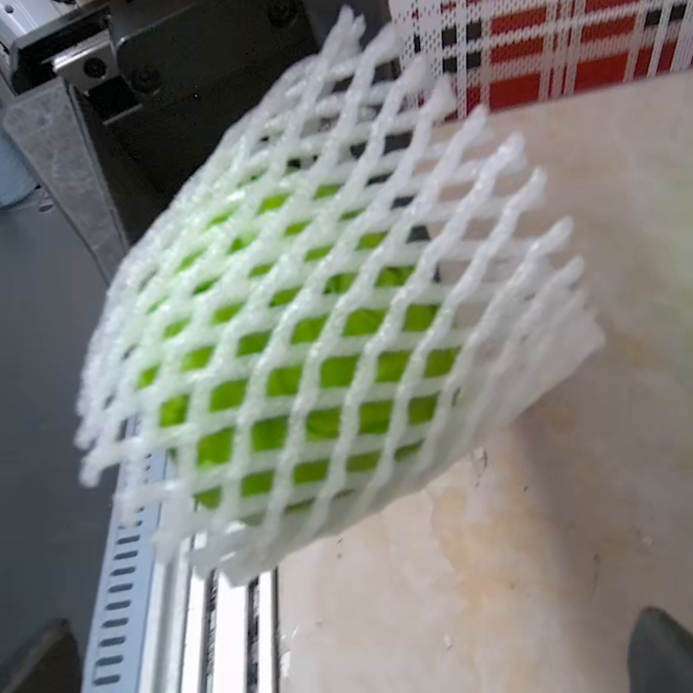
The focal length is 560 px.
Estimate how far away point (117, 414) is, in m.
0.095
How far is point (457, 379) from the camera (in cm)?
9.8
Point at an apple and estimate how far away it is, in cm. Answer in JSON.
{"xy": [291, 375], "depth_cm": 9.2}
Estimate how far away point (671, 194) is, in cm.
54.3
